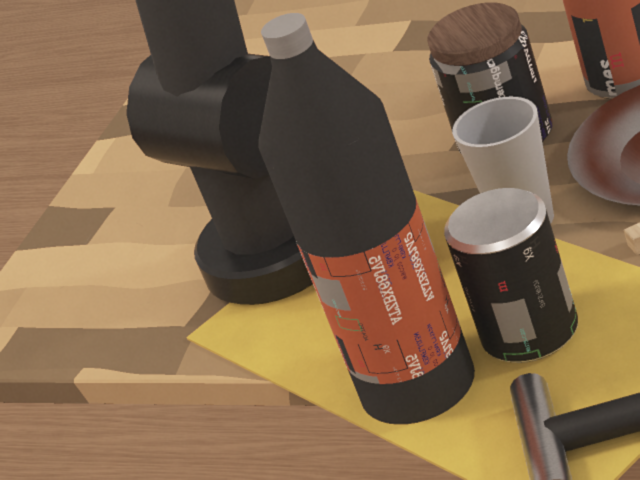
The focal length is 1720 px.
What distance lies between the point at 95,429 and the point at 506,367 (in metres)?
1.242

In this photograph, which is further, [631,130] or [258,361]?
[631,130]

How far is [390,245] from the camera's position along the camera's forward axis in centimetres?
115.2

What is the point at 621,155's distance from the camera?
1419mm

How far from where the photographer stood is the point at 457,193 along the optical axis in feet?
4.784

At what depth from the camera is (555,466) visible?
111.6 cm

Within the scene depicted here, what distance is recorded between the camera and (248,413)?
2317 mm

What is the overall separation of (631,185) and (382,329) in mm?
300

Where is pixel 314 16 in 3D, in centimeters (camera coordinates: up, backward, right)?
(23.6, -181.1, -0.6)

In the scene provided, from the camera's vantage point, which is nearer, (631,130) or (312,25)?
(631,130)

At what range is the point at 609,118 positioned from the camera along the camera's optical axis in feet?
4.761

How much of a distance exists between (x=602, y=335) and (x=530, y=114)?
0.200 metres

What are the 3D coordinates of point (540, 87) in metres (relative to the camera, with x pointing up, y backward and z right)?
(0.130, -1.460, 0.188)

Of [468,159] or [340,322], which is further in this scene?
[468,159]

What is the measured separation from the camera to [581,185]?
4.521 feet

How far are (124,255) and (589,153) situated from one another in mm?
427

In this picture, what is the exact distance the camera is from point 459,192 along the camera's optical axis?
145.8cm
